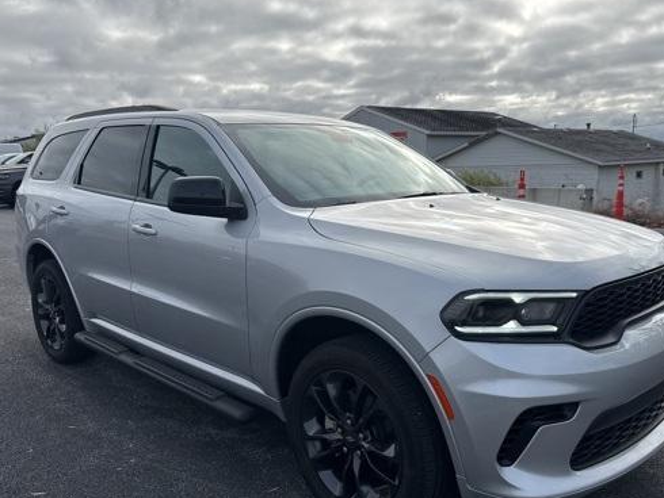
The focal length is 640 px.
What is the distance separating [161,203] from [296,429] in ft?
5.12

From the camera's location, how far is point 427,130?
41045 mm

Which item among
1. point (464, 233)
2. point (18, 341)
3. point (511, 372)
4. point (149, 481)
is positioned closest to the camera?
point (511, 372)

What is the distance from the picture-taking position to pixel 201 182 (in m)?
2.95

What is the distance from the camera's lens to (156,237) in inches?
141

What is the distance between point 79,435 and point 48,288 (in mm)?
1600

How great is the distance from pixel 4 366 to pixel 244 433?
2.39m

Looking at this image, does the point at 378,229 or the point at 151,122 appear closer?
the point at 378,229

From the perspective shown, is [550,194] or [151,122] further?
[550,194]

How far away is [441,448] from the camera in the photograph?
7.73ft

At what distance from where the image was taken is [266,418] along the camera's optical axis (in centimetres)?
385

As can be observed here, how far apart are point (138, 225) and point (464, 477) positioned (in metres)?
2.37

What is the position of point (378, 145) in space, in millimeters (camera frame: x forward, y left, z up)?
(4066, -299, 658)

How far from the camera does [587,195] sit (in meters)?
17.2

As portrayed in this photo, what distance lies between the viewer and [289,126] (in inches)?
147

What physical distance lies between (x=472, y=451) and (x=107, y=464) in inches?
80.4

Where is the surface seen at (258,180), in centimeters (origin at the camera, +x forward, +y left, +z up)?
(315, 36, 33)

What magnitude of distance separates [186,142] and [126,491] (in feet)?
6.09

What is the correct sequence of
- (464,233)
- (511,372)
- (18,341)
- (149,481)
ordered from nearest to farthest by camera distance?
1. (511,372)
2. (464,233)
3. (149,481)
4. (18,341)

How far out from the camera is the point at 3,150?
30.6 m

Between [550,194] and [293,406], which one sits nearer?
[293,406]

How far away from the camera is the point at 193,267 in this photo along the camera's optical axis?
10.9 feet

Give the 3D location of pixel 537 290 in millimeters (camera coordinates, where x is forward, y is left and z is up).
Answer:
(2238, -732, -147)
